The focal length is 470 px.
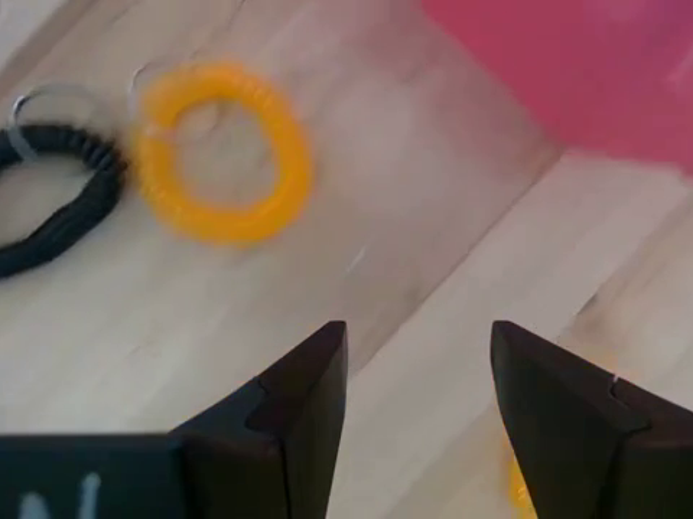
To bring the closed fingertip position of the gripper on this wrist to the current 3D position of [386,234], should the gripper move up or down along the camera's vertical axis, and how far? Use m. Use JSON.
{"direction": "up", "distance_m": 0.028}

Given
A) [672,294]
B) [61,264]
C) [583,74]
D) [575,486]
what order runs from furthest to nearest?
[672,294] > [61,264] > [583,74] > [575,486]

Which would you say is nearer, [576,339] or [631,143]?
[631,143]

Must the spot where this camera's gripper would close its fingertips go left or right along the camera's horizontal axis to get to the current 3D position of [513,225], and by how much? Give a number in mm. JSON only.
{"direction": "right", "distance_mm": 40}

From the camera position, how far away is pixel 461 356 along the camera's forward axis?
166 millimetres

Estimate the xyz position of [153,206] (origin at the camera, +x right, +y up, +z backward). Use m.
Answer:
(-0.059, 0.016, -0.147)

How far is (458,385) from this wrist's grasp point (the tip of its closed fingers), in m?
0.069

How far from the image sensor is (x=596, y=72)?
0.348 ft

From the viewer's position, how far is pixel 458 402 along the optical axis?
0.554ft

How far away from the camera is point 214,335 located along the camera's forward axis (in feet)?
0.515

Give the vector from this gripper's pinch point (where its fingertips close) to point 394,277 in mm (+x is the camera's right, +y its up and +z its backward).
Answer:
(-1, 14, -51)

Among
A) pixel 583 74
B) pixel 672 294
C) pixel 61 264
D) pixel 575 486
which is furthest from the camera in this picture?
pixel 672 294

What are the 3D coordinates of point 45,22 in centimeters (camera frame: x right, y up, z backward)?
(-8.5, 6.7, -13.8)

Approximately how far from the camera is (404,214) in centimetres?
15.6

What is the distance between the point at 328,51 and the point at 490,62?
5.2cm

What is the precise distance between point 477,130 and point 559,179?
1.36 inches

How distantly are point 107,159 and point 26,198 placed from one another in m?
0.030

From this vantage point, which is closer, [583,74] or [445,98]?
[583,74]

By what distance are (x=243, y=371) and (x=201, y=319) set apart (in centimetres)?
2.2

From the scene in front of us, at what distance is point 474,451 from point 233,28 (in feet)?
0.549

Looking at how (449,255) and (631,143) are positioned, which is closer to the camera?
(631,143)

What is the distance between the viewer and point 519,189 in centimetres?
15.7

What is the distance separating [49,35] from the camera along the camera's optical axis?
0.139 m

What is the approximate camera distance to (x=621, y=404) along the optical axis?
6.3cm

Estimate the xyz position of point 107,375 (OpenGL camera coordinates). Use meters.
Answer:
(-0.077, -0.038, -0.156)

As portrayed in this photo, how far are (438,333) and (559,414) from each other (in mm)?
92

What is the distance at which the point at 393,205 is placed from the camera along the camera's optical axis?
0.508ft
